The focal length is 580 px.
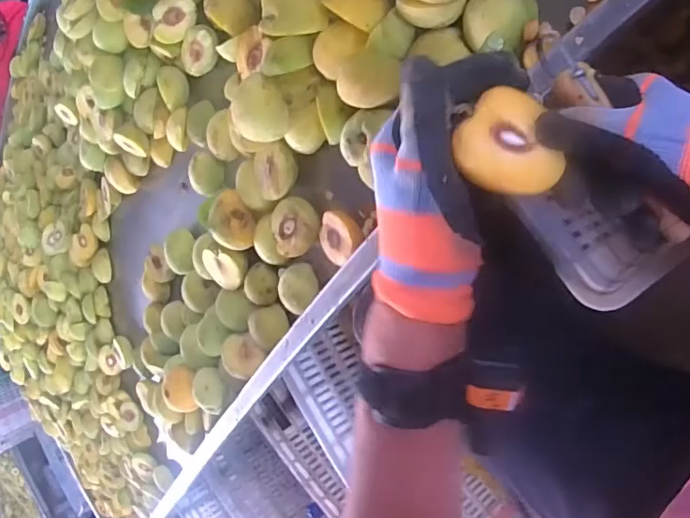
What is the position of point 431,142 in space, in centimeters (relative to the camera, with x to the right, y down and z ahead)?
(4.2, -5.7, 28.1)

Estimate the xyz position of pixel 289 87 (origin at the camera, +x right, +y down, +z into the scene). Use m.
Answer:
(-0.060, -0.156, 0.527)

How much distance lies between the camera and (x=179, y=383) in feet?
2.635

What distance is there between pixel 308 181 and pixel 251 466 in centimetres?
94.1

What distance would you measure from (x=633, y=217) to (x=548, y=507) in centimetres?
24.6

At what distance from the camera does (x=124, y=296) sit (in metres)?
1.073

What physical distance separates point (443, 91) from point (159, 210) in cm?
67.8

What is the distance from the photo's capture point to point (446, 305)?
31.7cm

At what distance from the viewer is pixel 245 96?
0.522 m

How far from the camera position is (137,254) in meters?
0.972

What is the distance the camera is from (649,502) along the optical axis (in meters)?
0.367

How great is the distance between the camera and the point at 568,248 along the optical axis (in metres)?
0.582

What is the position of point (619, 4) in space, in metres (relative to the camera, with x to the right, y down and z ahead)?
(0.159, -0.163, 0.306)

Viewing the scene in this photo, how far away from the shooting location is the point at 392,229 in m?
0.301

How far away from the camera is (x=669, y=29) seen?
23.68 inches
